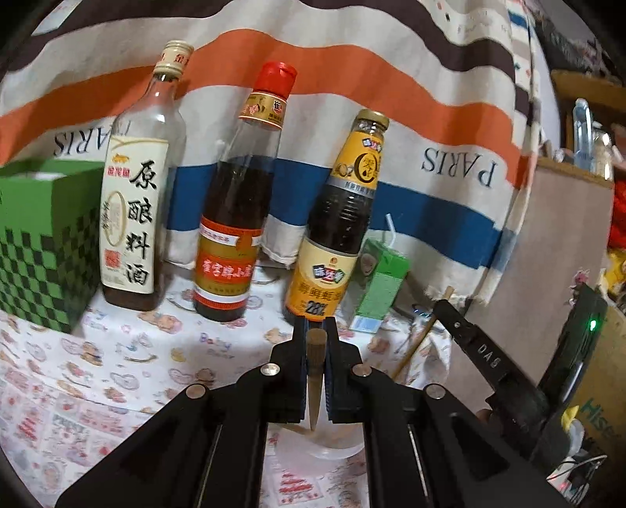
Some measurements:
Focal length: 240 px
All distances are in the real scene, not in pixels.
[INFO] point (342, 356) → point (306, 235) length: 170 mm
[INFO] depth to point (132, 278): 177 mm
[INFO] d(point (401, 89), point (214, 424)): 325 mm
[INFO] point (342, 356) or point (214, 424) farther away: point (342, 356)
